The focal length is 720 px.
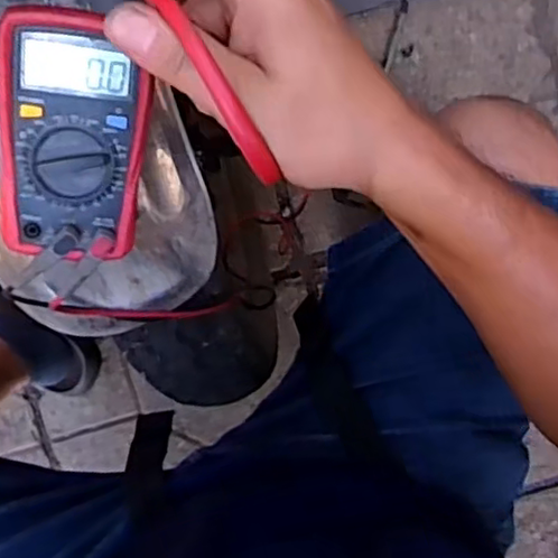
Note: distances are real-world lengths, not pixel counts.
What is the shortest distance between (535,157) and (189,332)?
0.897 ft

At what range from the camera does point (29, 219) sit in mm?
391

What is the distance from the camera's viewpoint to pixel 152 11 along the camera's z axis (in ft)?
0.915

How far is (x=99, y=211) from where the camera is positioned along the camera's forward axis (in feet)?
1.304

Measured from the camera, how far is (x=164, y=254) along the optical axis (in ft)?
1.503

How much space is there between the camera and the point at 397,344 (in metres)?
0.527

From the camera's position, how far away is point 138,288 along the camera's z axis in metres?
0.473

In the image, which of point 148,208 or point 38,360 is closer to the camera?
point 148,208

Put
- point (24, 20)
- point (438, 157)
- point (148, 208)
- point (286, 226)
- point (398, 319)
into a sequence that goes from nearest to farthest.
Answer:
point (438, 157), point (24, 20), point (148, 208), point (398, 319), point (286, 226)

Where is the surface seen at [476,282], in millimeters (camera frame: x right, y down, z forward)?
(94, 2, 340)

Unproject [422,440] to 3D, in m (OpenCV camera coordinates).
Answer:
(0.101, 0.114, 0.504)

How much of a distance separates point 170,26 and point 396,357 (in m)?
0.316

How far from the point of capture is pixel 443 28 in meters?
0.965

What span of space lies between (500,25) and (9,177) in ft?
2.601

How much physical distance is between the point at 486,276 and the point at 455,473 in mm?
229

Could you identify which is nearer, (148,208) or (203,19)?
(203,19)

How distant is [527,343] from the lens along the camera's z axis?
1.166 feet

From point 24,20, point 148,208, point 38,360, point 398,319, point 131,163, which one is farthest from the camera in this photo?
point 38,360

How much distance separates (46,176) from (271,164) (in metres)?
0.149

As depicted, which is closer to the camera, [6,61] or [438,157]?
[438,157]

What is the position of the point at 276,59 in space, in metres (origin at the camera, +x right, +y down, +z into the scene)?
(-0.001, -0.086, 0.280)

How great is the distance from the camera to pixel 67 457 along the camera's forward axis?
1001 mm

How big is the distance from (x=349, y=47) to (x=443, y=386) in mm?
286
